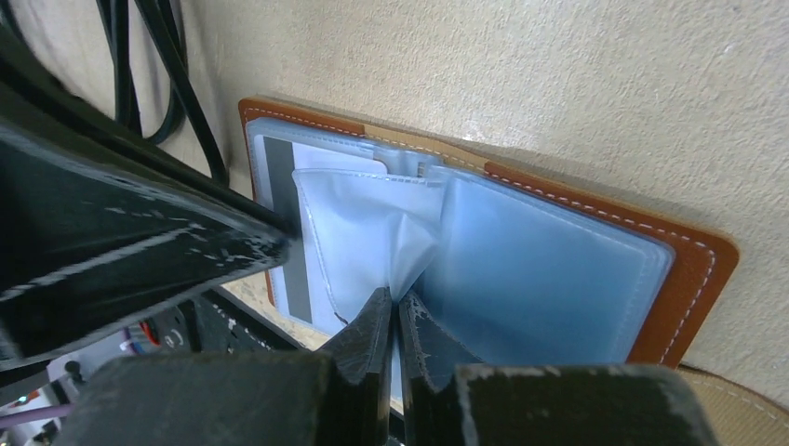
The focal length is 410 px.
Where is the striped card at (x=283, y=177) left-right relative to the gripper fingers, and how far?
A: right 4.2 cm
B: left 4.2 cm
-> B
Relative to where the hand is now, is the card holder at (x=688, y=279) left or right?
A: right
B: left
-> A
Give the depth of the card holder at (x=688, y=279) relative to the camera.
A: 2.6 cm
B: 4.9 cm
C: 9.2 cm
-> C
Measured only along the gripper's pointing direction, how far away from the fingertips is the striped card at (x=283, y=177)?
A: 8.9 cm
B: 5.4 cm
C: 2.0 cm
D: 3.3 cm
-> D
